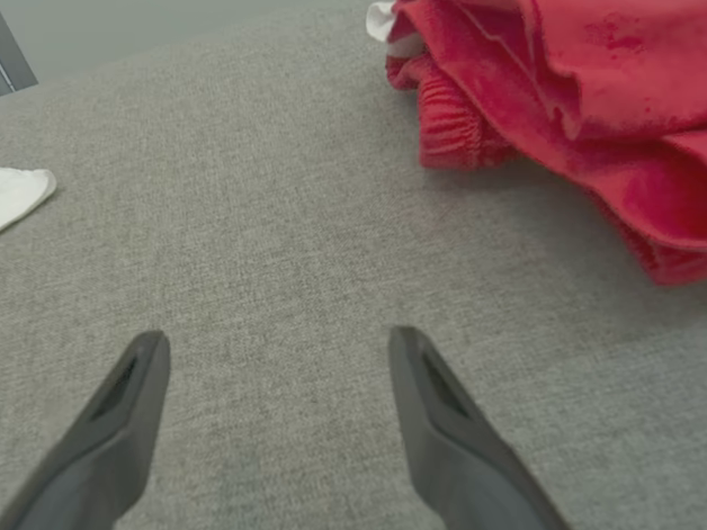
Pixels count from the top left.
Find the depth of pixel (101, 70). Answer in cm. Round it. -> About 32 centimeters.
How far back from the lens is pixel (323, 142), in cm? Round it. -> Close to 21 centimeters.
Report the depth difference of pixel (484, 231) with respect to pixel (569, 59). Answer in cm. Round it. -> My estimate is 4 centimeters.
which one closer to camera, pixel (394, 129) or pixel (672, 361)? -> Looks like pixel (672, 361).
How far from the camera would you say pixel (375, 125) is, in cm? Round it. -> Looks like 21 centimeters.
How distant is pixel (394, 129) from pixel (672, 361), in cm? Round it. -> That's roughly 12 centimeters.
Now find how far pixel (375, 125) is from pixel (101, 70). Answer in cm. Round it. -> Looks like 20 centimeters.
